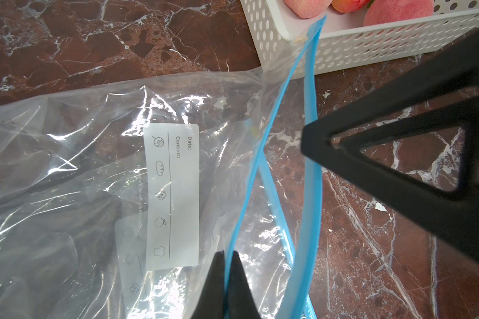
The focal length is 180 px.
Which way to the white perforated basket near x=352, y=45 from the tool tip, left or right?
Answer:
Right.
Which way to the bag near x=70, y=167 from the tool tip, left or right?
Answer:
Left.
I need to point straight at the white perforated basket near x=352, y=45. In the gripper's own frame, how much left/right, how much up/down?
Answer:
5.9 in to the right; 4.1 in up.
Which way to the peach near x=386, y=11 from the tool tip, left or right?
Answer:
Right.
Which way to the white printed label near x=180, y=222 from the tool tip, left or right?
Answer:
Left.
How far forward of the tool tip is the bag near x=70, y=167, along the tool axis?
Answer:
4.7 in.
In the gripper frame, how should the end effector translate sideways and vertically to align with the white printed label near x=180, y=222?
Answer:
2.0 in to the left; 2.4 in down.
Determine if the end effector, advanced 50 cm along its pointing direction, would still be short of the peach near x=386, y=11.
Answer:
No.
